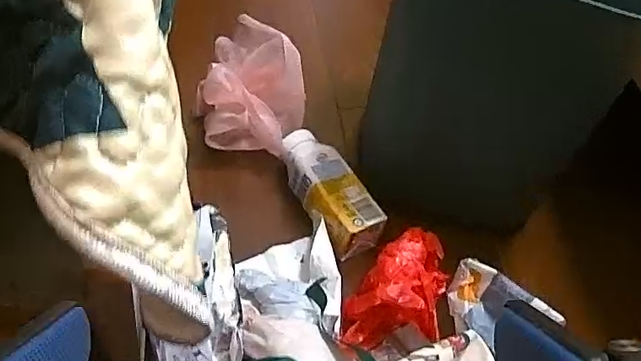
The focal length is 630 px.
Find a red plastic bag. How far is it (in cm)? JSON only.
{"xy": [400, 292], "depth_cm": 49.0}
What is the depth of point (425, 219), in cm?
62.1
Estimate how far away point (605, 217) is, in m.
0.658
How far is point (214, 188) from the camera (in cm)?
62.0
